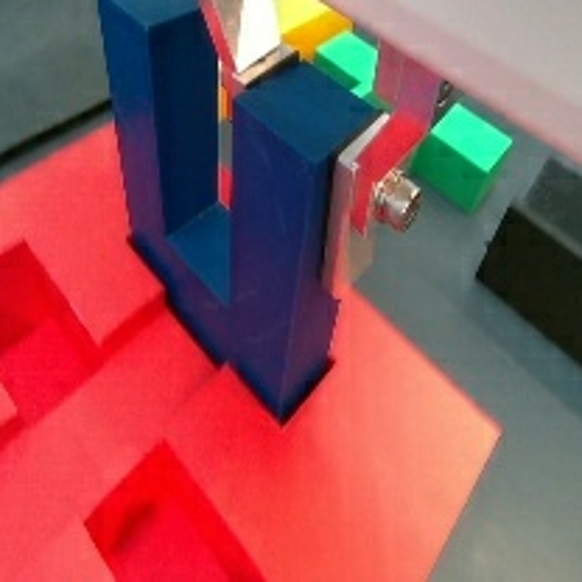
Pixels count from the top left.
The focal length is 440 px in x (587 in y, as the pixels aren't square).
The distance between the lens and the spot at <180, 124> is 17 cm.
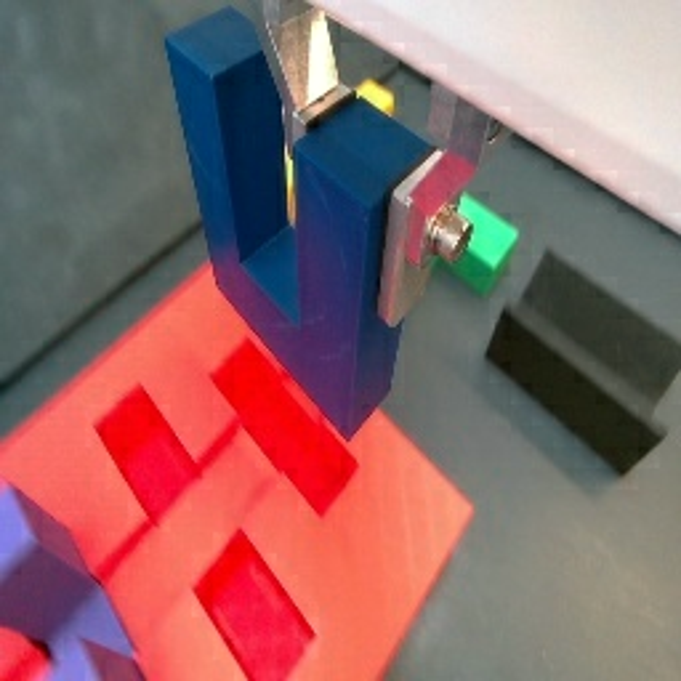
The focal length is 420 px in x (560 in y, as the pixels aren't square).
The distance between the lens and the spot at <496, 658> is 25 cm.
